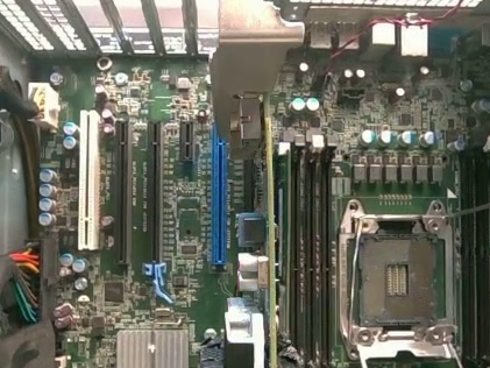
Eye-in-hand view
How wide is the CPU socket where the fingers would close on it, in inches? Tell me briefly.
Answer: From the image, the width of the CPU socket is estimated at 3.0 in.
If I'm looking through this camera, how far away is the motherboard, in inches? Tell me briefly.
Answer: The motherboard sits 11.6 in from the camera.
